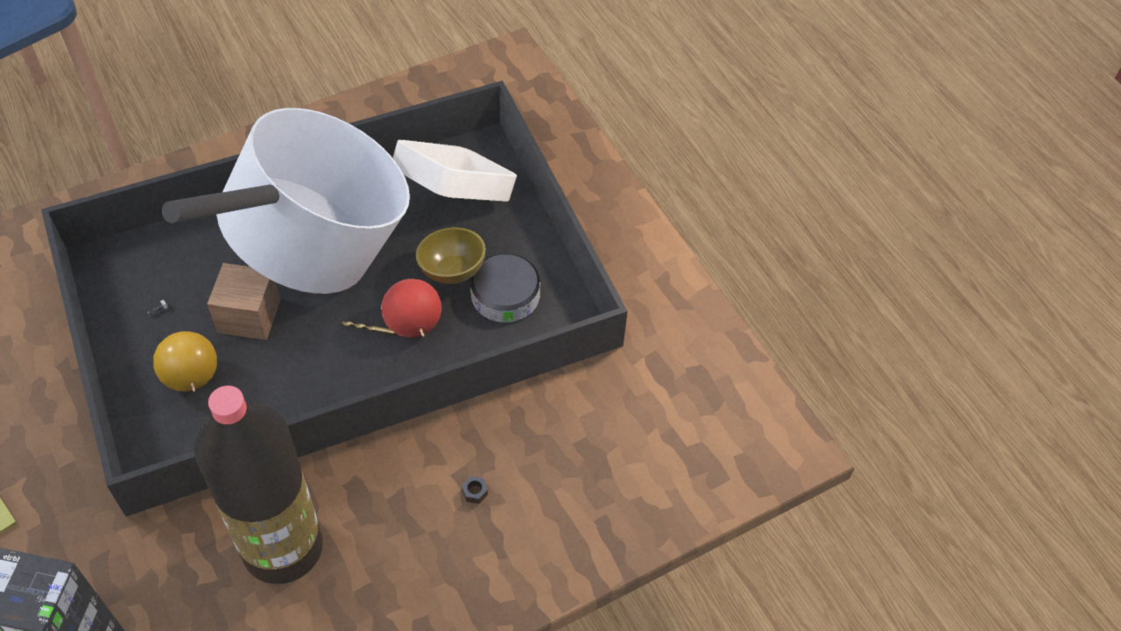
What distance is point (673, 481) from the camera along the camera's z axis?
1395mm

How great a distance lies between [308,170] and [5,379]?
436mm

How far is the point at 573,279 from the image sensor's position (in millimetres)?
1546

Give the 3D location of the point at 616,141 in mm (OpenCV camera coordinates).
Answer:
(117, -359, 2549)

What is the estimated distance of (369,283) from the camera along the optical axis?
5.033ft

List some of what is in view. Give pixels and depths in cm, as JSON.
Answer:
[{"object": "tray", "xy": [454, 179], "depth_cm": 148.7}]

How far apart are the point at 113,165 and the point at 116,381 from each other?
3.812ft

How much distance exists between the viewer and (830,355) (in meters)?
2.27

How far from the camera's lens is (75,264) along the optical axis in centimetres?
153.8

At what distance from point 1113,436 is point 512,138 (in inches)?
49.51

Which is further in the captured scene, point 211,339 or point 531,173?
point 531,173

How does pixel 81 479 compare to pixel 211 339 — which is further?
pixel 211 339

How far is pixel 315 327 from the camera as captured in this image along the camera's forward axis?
149.5 centimetres

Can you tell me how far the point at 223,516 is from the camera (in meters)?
1.20

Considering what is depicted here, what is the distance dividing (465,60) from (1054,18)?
165.6 centimetres

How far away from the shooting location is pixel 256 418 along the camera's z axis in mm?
1111

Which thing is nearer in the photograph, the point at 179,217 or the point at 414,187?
the point at 179,217

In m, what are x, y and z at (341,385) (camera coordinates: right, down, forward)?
(-0.258, 0.082, 1.450)
